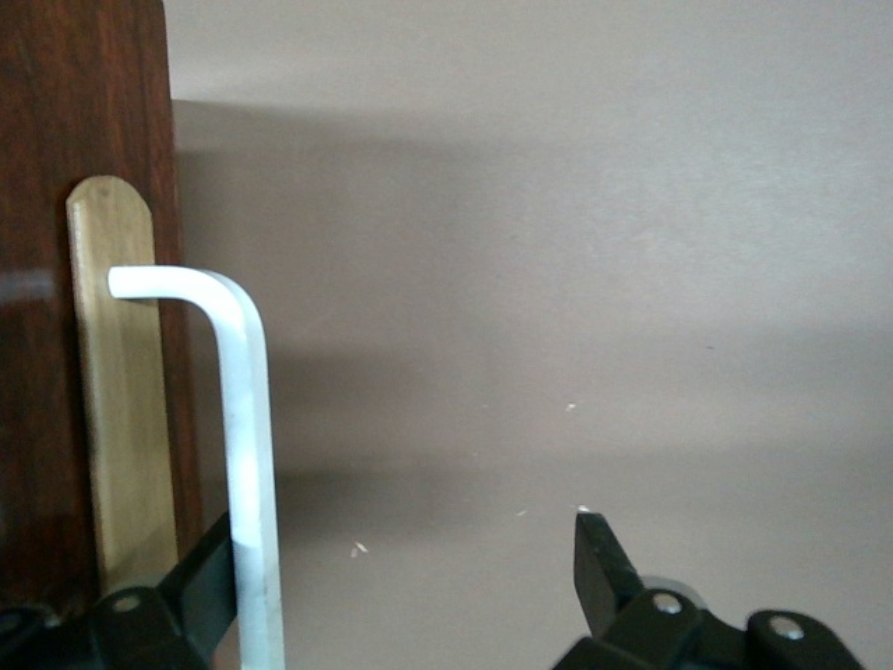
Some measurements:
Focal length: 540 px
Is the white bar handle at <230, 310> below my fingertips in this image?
no
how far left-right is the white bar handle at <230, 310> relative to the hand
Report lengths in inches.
left 1.6 in
